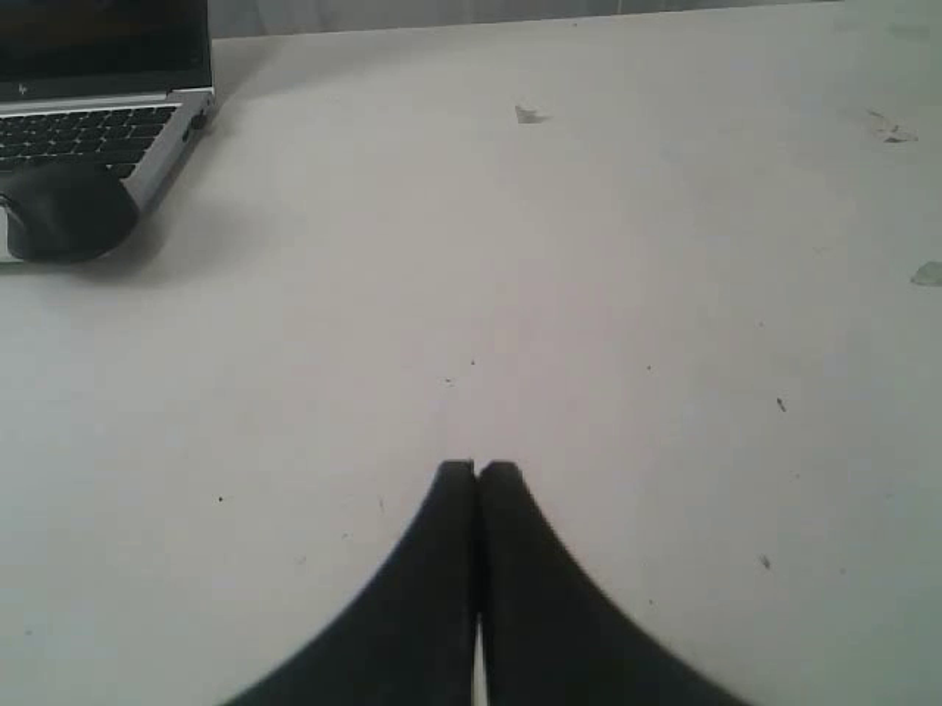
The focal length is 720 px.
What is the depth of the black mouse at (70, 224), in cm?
35.6
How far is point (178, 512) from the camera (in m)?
0.274
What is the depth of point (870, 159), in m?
0.454
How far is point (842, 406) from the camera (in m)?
0.297
